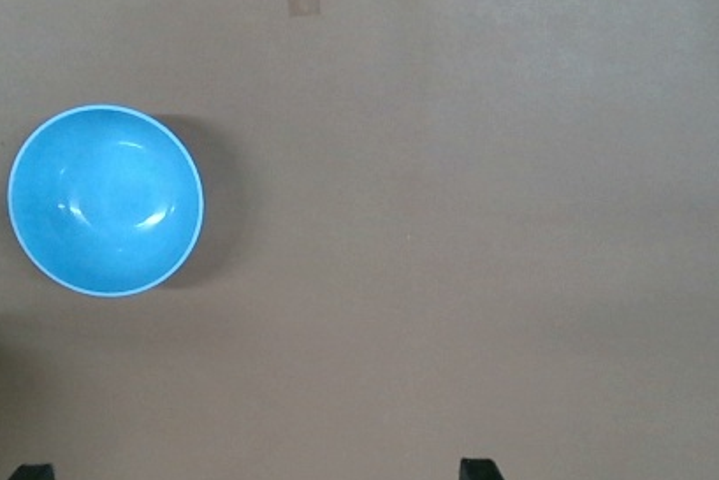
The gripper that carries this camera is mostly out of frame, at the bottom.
What forward advance puts the fingertips level with the blue bowl at x=108, y=201, in mm? No need to be exact.
=> 358
Estimate the left/right move needed to align the gripper with the blue bowl at x=108, y=201. In mm, please. No need to be exact. Positive means right.
=> -139
